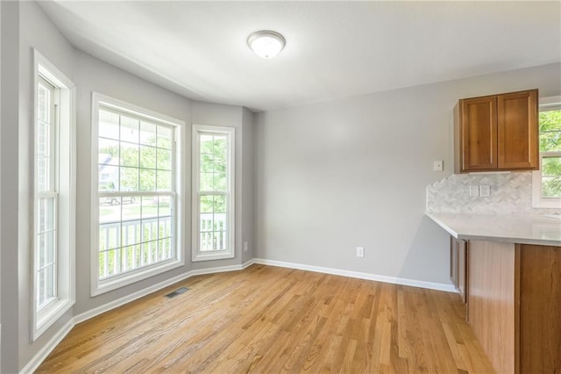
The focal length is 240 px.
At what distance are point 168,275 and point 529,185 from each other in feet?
13.8

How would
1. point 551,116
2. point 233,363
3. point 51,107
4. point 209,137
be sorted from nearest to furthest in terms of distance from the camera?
point 233,363 < point 51,107 < point 551,116 < point 209,137

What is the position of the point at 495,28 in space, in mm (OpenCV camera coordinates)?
(1683, -1237, 1871)

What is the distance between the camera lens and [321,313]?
2328mm

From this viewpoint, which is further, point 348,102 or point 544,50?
point 348,102

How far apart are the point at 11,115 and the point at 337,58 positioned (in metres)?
2.48

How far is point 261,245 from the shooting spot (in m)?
3.95

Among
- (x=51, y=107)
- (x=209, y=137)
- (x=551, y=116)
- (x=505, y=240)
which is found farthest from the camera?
(x=209, y=137)

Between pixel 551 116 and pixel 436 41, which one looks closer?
pixel 436 41

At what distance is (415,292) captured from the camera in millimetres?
2787

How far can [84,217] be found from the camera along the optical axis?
2.22 meters

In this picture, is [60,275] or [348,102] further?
[348,102]

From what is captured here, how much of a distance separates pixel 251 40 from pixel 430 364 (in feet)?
9.09

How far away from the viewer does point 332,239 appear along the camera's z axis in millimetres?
3449

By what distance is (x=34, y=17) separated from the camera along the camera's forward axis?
1.62m

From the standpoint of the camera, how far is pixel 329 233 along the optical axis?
347 cm

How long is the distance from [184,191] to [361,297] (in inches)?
101

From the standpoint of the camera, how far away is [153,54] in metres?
2.26

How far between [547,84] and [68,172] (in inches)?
183

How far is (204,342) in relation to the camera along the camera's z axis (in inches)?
74.2

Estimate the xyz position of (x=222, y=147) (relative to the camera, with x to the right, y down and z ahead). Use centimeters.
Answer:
(-89, -61, 364)

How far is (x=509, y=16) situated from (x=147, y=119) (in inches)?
137

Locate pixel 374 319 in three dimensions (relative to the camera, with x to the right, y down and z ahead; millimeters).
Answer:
(876, 1226, 2225)
